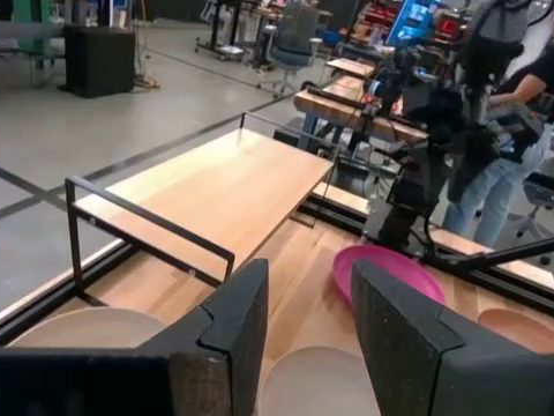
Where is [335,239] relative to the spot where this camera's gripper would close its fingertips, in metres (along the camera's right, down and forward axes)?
(0.106, 0.044, 0.642)

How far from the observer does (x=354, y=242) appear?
0.760 m

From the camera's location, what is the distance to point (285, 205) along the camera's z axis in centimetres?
51.7

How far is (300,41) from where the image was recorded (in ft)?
14.300

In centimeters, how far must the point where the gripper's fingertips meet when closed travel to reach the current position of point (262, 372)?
39.0

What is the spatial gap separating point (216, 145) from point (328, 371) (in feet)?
1.307

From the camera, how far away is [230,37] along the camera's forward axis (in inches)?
205.08

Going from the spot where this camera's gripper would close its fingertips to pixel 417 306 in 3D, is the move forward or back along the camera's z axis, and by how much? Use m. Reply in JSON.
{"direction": "back", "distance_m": 0.035}

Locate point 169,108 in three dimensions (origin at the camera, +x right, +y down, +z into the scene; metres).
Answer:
(-1.085, -1.003, 3.769)

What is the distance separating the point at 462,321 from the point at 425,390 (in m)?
0.014

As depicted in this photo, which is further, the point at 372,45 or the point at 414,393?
the point at 372,45

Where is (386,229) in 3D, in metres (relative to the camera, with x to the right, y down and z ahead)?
(0.220, 0.043, 0.752)

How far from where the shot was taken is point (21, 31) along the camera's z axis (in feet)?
9.876

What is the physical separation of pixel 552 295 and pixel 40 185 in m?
2.427

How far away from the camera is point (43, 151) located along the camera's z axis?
251.0 centimetres

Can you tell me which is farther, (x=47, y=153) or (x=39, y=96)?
(x=39, y=96)

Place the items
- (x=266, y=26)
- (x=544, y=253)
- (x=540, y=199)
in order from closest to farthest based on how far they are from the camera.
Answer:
1. (x=544, y=253)
2. (x=540, y=199)
3. (x=266, y=26)

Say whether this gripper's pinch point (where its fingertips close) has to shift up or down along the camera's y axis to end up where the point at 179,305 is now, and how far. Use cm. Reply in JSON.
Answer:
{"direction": "down", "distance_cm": 11.4}

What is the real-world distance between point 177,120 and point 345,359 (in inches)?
132.80

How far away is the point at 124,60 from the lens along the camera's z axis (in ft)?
11.901

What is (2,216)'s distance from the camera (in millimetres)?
1864

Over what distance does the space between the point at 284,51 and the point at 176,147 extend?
2209mm

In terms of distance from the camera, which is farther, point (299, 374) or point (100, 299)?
point (100, 299)

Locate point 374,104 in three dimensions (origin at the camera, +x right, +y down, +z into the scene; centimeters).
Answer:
(47.2, -50.0, 180.8)

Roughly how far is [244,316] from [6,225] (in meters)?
2.184

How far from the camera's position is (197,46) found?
5630 mm

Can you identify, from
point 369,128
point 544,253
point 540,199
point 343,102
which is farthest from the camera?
point 540,199
